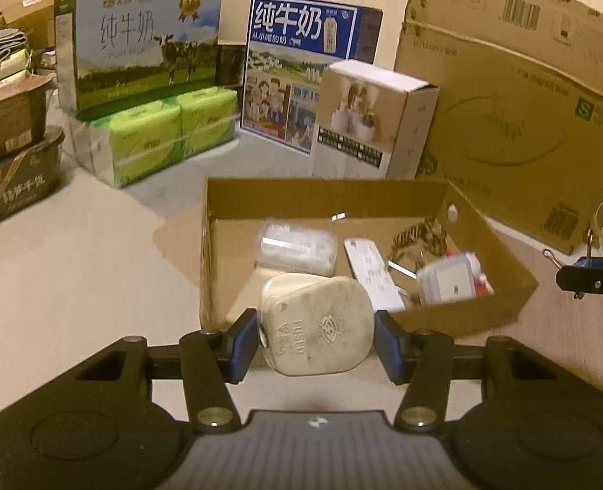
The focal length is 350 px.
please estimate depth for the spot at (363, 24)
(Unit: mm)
456 mm.
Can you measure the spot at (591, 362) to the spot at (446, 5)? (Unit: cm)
54.4 cm.
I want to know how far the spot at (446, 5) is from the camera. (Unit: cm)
40.4 cm.
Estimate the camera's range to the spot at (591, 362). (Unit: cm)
29.9 cm.
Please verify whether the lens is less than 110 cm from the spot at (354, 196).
Yes.
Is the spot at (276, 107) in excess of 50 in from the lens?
No.
